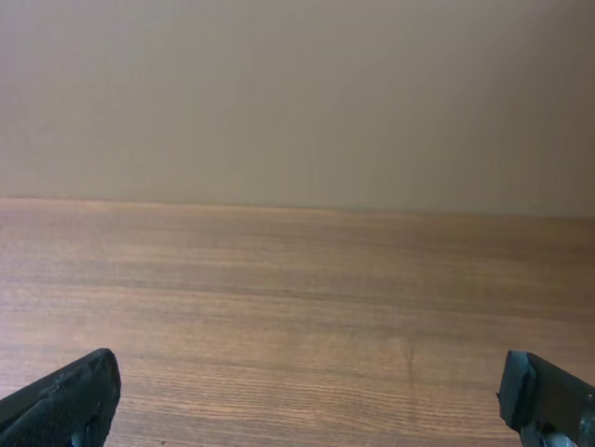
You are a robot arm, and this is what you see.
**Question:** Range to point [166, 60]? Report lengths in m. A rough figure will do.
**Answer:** About 0.56 m.

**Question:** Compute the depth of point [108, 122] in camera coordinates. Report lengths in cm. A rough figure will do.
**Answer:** Estimated at 61 cm.

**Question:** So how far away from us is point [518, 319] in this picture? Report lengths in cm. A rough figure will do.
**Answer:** Around 39 cm.

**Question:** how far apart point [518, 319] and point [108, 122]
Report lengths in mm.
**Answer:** I'd say 603 mm.

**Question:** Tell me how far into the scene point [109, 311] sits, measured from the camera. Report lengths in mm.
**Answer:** Looks like 412 mm.

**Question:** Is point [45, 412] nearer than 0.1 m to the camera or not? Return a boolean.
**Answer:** true

